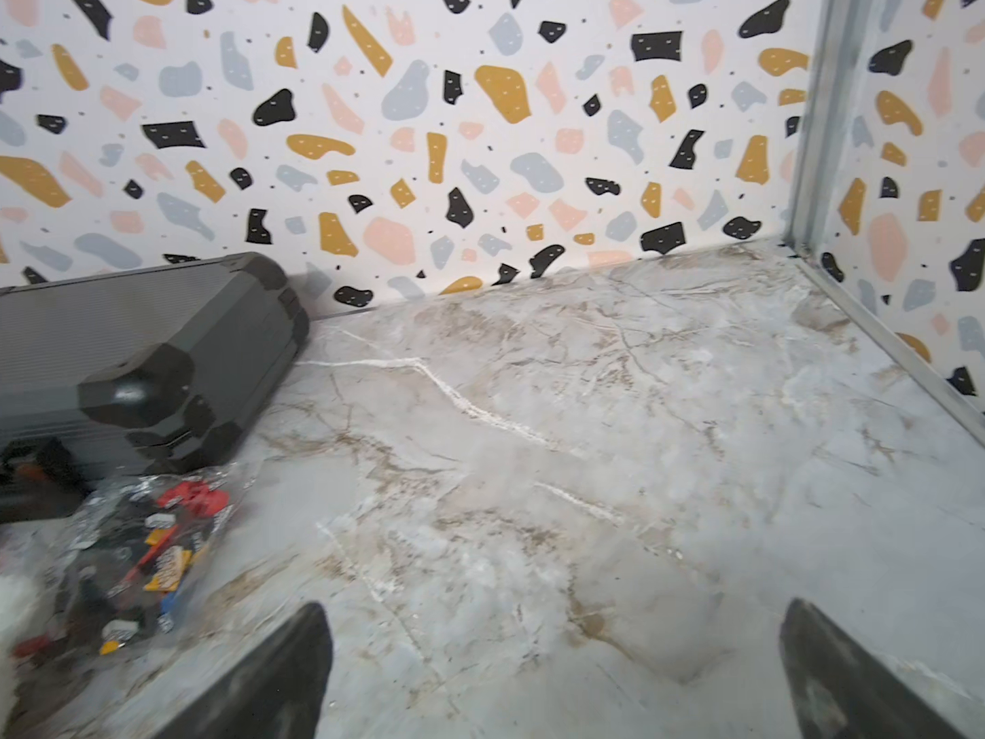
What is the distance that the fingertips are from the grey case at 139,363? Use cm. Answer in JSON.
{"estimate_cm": 37.9}

